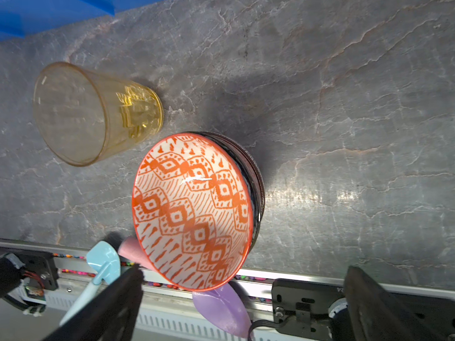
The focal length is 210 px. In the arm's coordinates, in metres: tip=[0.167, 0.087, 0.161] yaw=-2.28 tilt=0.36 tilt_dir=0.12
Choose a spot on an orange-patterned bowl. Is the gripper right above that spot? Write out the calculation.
Orange-patterned bowl: at (193, 211)
Where the gripper would land: (277, 175)
Error right in the picture: about -0.080 m
Error up in the picture: about -0.028 m
Picture right, in the arm's axes = (cos(yaw), sin(yaw)) = (cos(-2.28), sin(-2.28)) = (-0.651, -0.759)
Picture up, in the arm's axes = (-sin(yaw), cos(yaw)) = (0.759, -0.651)
Move = error right * picture right + error up * picture up = -0.080 * (-0.651, -0.759) + (-0.028) * (0.759, -0.651) = (0.031, 0.079) m
New position = tip + move = (0.167, 0.087) + (0.031, 0.079) = (0.198, 0.166) m
Length of the move = sqrt(0.031^2 + 0.079^2) = 0.085 m
Lined up (within 0.02 m)? 0.085 >= 0.02, so no
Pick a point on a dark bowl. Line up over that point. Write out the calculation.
Dark bowl: at (253, 179)
Where the gripper would land: (277, 175)
Error right in the picture: about -0.013 m
Error up in the picture: about 0.018 m
Picture right, in the arm's axes = (cos(yaw), sin(yaw)) = (cos(-2.28), sin(-2.28)) = (-0.651, -0.759)
Picture up, in the arm's axes = (-sin(yaw), cos(yaw)) = (0.759, -0.651)
Move = error right * picture right + error up * picture up = -0.013 * (-0.651, -0.759) + 0.018 * (0.759, -0.651) = (0.022, -0.002) m
New position = tip + move = (0.167, 0.087) + (0.022, -0.002) = (0.189, 0.085) m
Length of the move = sqrt(0.022^2 + (-0.002)^2) = 0.022 m
Already lined up (within 0.02 m)? 0.022 >= 0.02, so no
